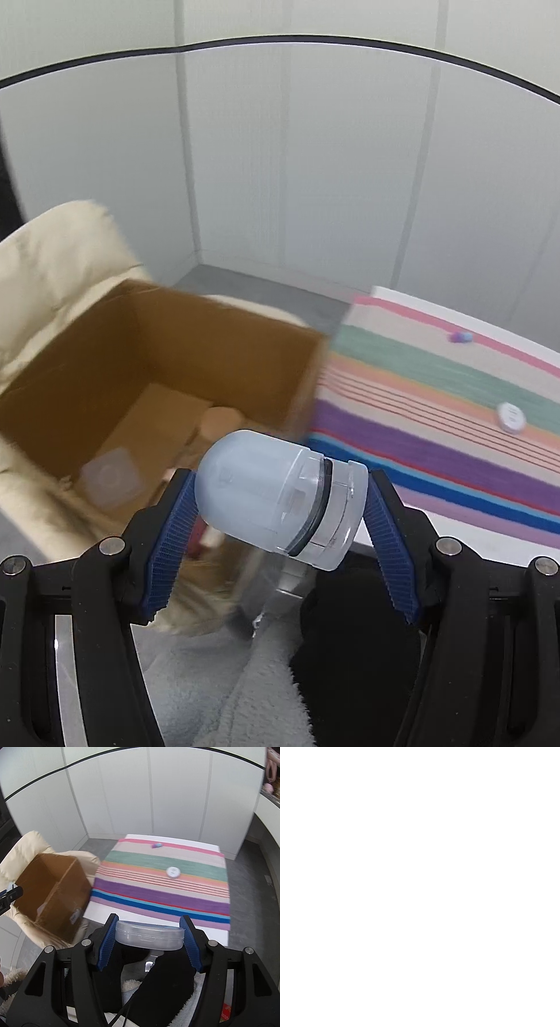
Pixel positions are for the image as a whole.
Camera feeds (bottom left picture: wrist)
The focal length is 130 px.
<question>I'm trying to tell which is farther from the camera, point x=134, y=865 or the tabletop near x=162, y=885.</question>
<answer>point x=134, y=865</answer>
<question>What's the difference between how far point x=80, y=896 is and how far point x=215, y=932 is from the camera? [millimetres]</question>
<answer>86</answer>
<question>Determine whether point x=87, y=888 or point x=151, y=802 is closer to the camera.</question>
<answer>point x=87, y=888</answer>
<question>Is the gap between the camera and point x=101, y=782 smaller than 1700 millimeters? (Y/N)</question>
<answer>Y</answer>
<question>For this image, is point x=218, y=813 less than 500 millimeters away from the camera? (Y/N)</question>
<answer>N</answer>
